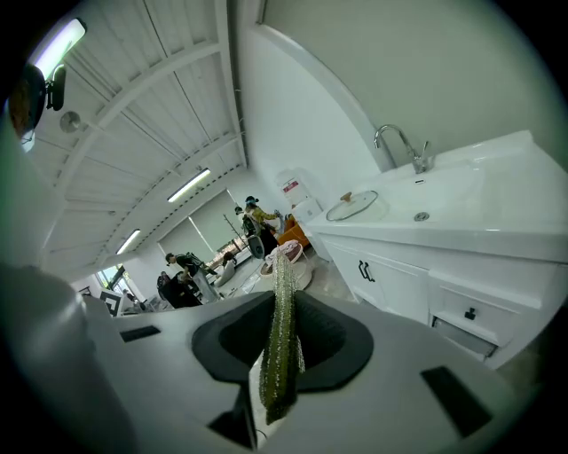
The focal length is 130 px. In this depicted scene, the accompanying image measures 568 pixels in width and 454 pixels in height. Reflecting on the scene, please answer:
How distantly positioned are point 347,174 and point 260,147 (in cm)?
194.0

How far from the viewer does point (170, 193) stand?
2979mm

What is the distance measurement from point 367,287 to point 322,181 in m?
1.049

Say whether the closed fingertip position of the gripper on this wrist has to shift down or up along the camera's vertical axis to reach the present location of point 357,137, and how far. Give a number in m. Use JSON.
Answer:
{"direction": "up", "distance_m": 0.597}

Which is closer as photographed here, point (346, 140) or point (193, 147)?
point (346, 140)

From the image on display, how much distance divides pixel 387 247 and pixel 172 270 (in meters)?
6.056

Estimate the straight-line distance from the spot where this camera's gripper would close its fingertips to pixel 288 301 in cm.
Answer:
1.5

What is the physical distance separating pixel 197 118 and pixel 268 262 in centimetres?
248.9

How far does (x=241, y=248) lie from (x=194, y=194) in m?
2.566

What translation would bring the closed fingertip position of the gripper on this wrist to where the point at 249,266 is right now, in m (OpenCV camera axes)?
(-1.079, 1.169, 3.873)

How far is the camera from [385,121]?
0.560 m

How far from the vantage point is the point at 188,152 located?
2170mm

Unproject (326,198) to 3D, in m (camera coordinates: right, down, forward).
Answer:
(0.463, -0.325, 1.460)

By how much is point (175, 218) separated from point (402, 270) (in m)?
5.768

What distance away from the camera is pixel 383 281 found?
471mm

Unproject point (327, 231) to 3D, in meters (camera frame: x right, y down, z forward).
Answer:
(0.204, 0.024, 0.621)

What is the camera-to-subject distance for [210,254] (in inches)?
177.32

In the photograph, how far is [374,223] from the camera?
348 mm

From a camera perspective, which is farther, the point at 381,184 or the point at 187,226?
the point at 187,226

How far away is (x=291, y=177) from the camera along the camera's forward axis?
1624mm

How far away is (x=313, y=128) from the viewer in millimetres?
921

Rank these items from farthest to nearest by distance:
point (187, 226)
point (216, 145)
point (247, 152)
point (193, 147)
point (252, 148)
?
point (187, 226)
point (247, 152)
point (252, 148)
point (216, 145)
point (193, 147)

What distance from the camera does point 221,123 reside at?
204.2cm

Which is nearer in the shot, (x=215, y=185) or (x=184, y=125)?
(x=184, y=125)

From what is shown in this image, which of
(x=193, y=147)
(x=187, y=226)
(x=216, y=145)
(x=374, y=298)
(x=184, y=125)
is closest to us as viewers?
(x=374, y=298)

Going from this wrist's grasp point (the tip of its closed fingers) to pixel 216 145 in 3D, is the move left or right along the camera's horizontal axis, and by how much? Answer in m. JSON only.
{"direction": "left", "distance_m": 1.446}

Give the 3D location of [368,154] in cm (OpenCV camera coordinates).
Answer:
(50.9, -44.0, 68.1)
